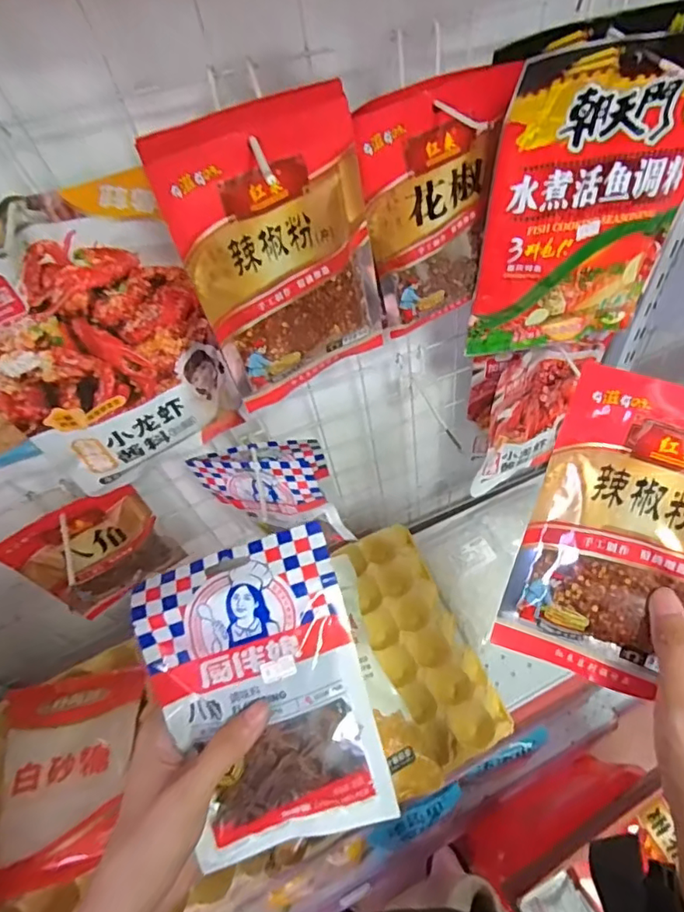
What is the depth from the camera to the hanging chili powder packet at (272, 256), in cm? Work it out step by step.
Edge pixels: (236, 105), (322, 367)
Actual span parallel to the image plane ≈ 18.9 cm
Apparent span = √((322 − 236)² + (367 − 105)²) = 276 px
Focal length ≈ 540 px
Depth = focal length × actual span ÷ apparent span = 540 × 18.9 ÷ 276 = 37.0 cm
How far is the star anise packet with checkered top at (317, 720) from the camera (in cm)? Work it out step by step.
Edge pixels: (220, 550), (302, 838)
Actual span parallel to the image plane ≈ 19.1 cm
Apparent span = √((302 − 220)² + (838 − 550)²) = 299 px
Depth = focal length × actual span ÷ apparent span = 540 × 19.1 ÷ 299 = 34.5 cm
